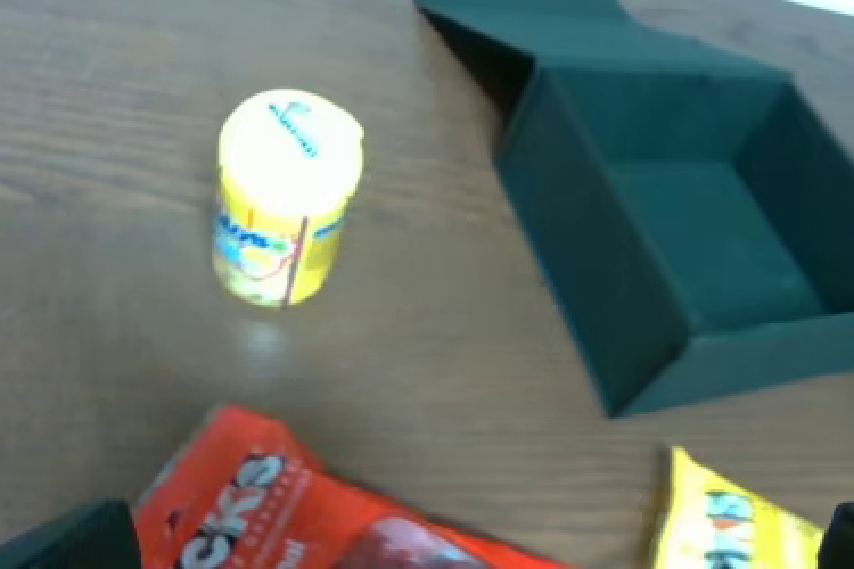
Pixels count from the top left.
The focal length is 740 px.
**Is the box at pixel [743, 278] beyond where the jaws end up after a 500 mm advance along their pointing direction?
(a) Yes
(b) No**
b

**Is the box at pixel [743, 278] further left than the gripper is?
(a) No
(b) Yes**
a

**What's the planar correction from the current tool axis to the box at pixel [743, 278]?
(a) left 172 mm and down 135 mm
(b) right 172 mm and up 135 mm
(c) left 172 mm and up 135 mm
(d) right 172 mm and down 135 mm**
d

